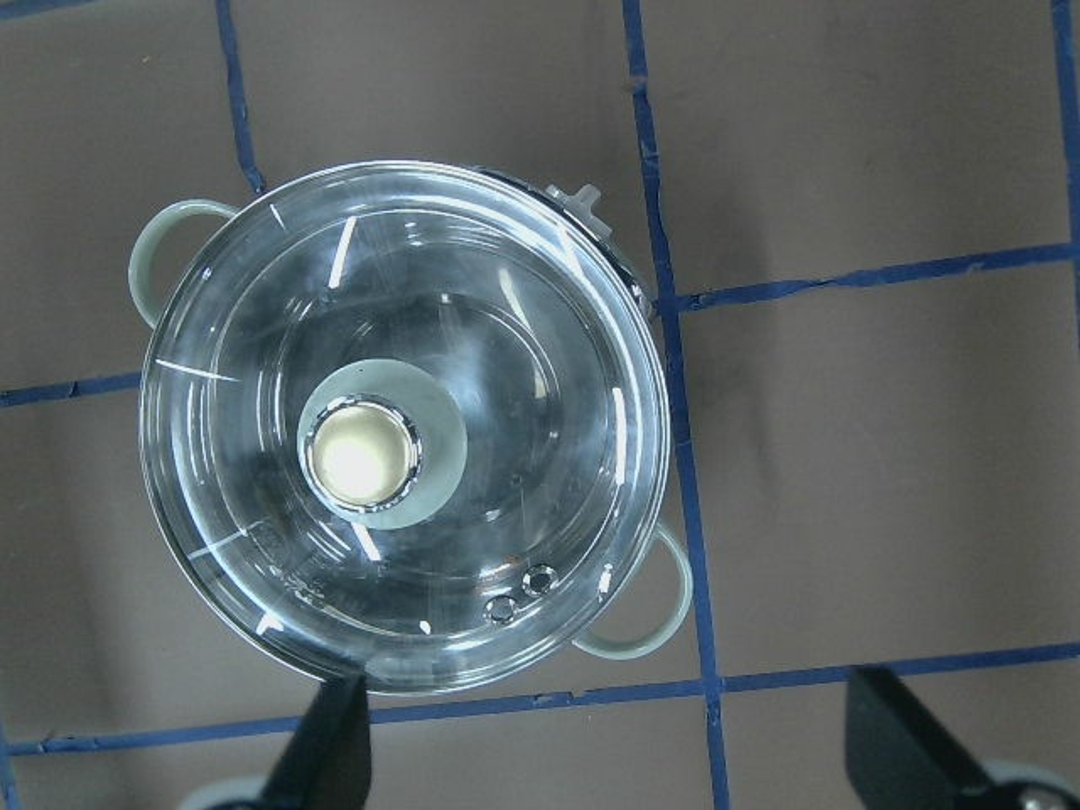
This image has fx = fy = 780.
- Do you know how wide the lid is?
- 242 mm.
